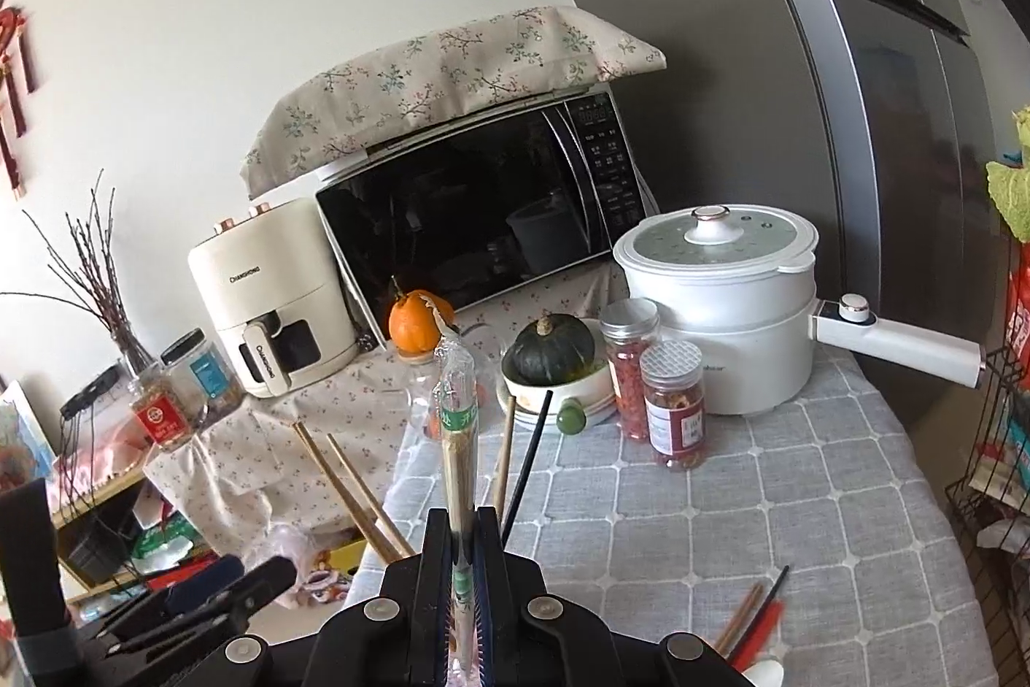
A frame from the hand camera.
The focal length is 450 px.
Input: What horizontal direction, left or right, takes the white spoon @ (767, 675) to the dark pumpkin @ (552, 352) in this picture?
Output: left
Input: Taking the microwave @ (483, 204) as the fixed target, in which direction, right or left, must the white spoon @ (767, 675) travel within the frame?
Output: left
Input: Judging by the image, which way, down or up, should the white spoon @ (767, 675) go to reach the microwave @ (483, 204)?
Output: up
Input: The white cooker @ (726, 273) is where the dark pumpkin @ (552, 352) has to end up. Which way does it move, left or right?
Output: right
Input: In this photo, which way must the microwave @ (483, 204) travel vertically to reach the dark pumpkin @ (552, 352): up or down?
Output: down
